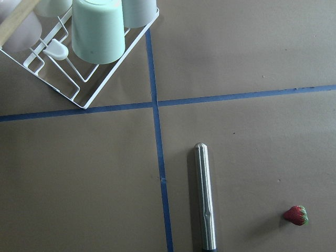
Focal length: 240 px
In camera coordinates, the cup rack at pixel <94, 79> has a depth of 17 inches.
